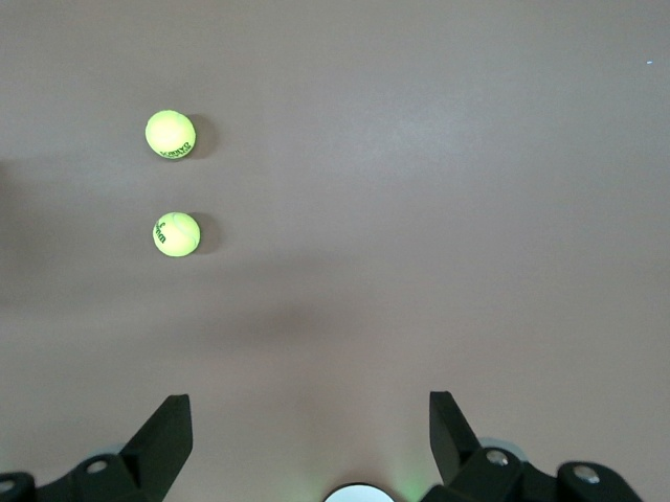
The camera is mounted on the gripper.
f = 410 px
[request] Compute the depth of point 327,321 in camera coordinates. (in centimetres) Just the number.
[reply] 67.3
[request] Distance of point 92,349 from the lens? (in centimetres) Just the number.
[reply] 68.5
[request] 100 cm — is point 38,310 closer than that to the camera? Reply YES or NO.
[reply] YES
[request] How far back from the lens is point 373,172? (in centimetres) Just the number.
[reply] 63.3
[request] Does point 169,300 fall at a range of less than 140 cm from the camera? Reply YES or NO.
[reply] YES
[request] Calculate the distance from point 46,393 to point 38,310. (in centimetres) Just the number.
[reply] 15.2
[request] Let me know the depth of point 46,393. (in centimetres) Just the number.
[reply] 69.8
